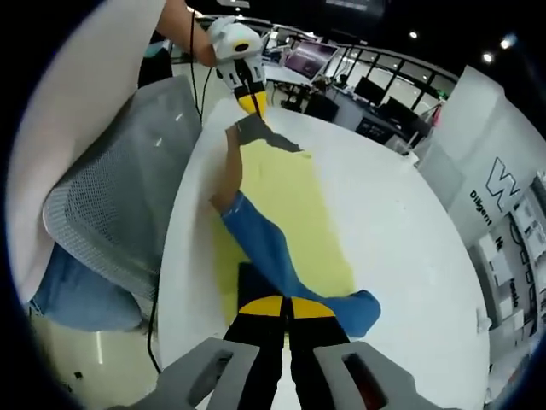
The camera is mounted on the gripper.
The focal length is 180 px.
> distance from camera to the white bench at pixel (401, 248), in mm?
About 364mm
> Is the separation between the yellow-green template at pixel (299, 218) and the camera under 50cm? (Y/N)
Y
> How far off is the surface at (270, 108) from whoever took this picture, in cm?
About 64.0cm
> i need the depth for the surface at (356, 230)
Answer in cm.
About 34.7cm
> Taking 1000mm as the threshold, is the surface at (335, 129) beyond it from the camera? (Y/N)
N
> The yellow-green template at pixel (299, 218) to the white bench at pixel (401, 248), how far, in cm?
About 27.5cm
